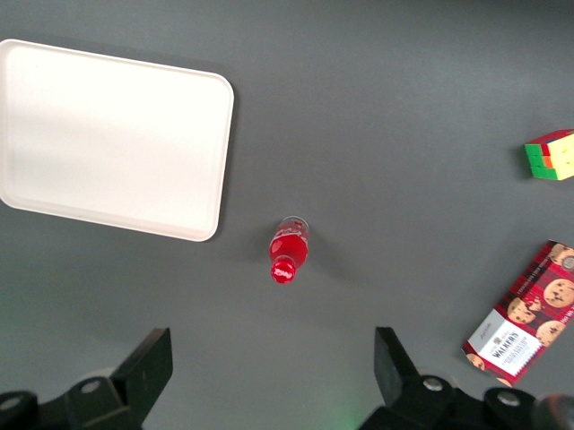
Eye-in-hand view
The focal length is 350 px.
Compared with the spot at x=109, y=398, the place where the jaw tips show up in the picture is higher.
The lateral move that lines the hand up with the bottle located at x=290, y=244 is 0.7cm right.
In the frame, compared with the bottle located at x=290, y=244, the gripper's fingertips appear lower.
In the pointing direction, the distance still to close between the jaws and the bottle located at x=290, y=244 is 29.4cm.
